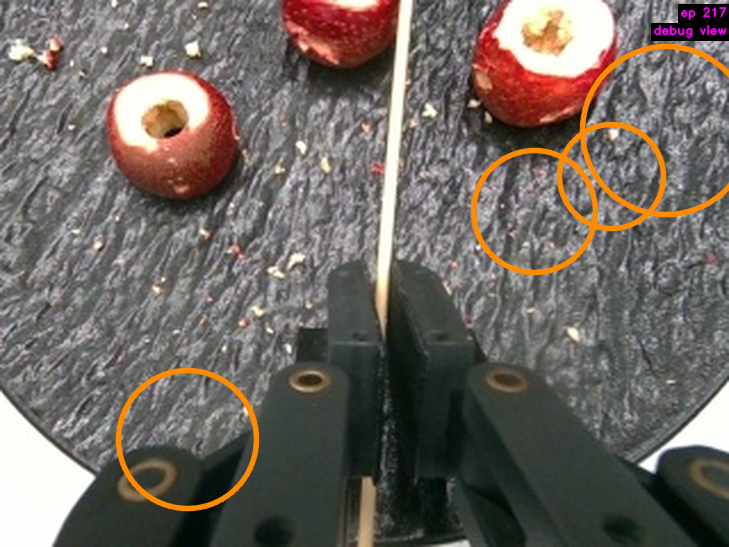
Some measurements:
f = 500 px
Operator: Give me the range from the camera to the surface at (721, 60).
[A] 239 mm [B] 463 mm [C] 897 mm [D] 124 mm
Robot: D
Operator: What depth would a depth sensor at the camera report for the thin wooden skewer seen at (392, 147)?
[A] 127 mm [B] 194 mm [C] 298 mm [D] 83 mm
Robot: A
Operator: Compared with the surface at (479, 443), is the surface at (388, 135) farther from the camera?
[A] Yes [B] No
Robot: A
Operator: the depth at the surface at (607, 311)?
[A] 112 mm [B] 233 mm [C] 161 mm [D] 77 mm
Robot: A
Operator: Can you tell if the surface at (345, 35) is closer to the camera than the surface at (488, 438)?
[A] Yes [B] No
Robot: B
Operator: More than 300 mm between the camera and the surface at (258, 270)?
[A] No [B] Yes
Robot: A
